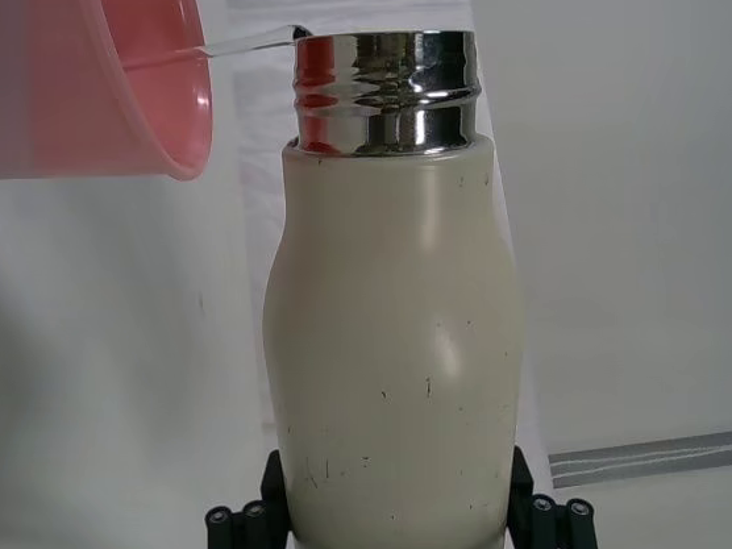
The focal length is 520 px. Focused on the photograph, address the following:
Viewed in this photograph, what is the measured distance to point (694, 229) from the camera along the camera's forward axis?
800 mm

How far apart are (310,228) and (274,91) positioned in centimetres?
58.8

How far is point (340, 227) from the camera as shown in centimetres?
11.2

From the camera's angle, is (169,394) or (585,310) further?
(585,310)

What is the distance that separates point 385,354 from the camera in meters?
0.116

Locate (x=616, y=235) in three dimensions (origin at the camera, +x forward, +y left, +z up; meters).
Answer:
(0.809, -0.395, 0.062)

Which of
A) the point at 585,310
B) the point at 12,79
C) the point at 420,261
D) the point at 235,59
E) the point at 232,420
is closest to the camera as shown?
the point at 12,79

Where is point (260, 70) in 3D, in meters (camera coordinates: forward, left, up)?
(0.659, 0.132, 0.255)

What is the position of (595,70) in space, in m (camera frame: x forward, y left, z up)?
(0.790, -0.349, 0.310)

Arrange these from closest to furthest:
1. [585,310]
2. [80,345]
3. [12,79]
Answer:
[12,79] → [80,345] → [585,310]

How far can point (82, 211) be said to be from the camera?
0.761ft

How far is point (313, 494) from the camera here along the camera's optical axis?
0.139 m

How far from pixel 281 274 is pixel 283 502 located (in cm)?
7.3

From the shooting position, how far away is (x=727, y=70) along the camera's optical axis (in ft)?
2.597

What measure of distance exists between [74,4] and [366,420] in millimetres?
98

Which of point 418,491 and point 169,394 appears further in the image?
point 169,394

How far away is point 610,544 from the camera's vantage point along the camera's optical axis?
751mm

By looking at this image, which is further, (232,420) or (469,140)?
(232,420)

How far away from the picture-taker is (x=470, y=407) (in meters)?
0.123

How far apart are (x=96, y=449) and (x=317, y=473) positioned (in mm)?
130

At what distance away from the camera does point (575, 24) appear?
78.7 centimetres

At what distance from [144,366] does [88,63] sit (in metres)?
0.216

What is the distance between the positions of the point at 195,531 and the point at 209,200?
0.845 ft
